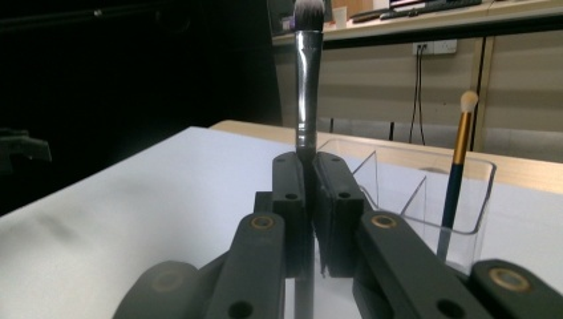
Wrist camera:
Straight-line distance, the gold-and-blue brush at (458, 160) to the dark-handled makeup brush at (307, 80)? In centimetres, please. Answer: around 15.3 cm
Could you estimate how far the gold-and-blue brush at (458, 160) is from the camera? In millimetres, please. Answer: around 192 mm
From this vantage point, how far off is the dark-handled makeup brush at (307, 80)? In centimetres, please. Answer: around 9.0 cm
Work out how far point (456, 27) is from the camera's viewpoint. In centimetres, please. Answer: around 89.7 cm
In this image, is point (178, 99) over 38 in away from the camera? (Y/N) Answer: Y
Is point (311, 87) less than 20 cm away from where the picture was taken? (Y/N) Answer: Y
